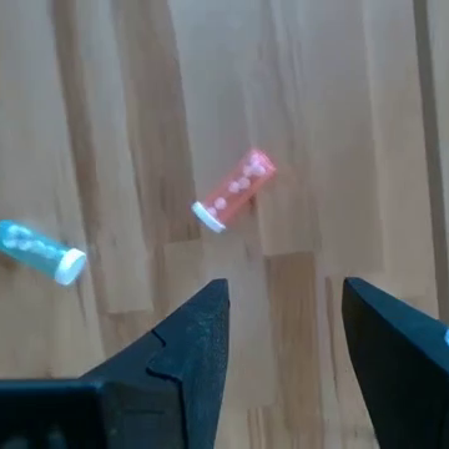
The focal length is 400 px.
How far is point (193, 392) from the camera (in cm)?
6.4
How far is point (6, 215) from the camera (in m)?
0.298
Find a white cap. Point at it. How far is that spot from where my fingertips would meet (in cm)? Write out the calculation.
Where the fingertips would meet: at (293, 292), depth ≈ 10.9 cm
White cap: at (72, 262), depth ≈ 29.4 cm
Forward = object depth − fingertip depth = 29.4 − 10.9 = 18.5 cm
Right of the fingertips ≈ -14.3 cm
Down from the fingertips ≈ 1.0 cm
Distance = √(forward² + right² + down²) = √(18.5² + (-14.3)² + 1.0²) = 23.4 cm
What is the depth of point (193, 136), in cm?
29.1
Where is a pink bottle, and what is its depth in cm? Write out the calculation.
Pixel: (216, 210)
Edge pixels: (203, 222), (267, 159)
Apparent size = √((267 − 203)² + (222 − 159)²) = 90 px
Actual size ≈ 6.4 cm
Depth = focal length × actual size ÷ apparent size = 400 × 6.4 ÷ 90 = 28.4 cm
